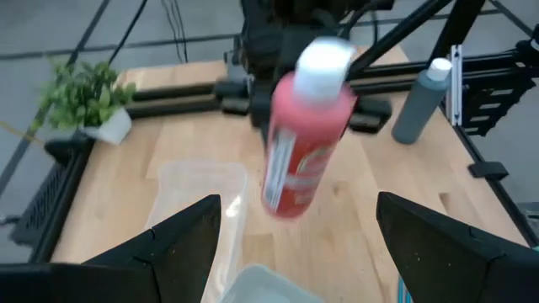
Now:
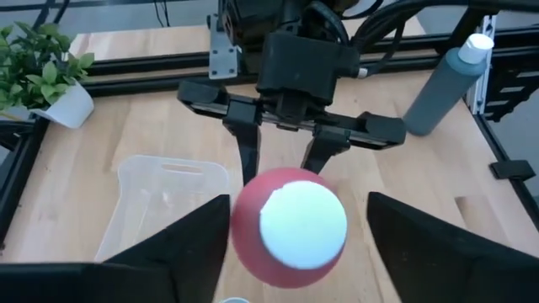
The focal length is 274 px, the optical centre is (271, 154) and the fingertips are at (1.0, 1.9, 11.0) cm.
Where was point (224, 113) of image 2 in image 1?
[246, 108]
